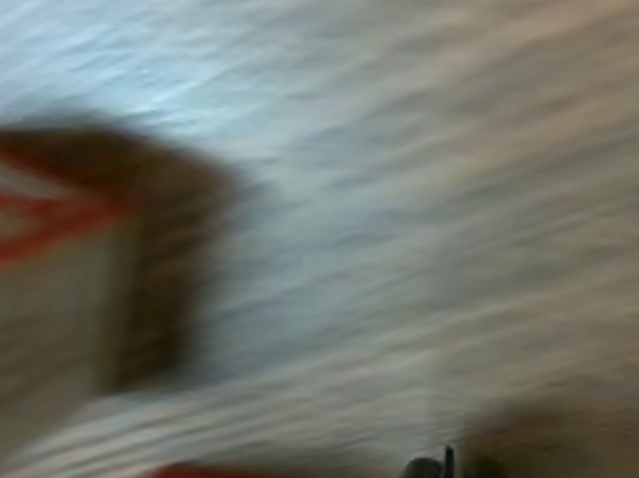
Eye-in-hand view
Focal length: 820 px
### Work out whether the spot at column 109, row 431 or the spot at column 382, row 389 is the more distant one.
spot at column 109, row 431

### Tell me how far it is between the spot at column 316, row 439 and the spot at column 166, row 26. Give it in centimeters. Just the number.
5.5

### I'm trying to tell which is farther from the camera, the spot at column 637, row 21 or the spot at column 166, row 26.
spot at column 166, row 26

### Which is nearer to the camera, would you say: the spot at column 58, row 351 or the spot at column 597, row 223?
spot at column 597, row 223

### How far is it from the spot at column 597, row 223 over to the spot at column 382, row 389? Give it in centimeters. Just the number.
3.4

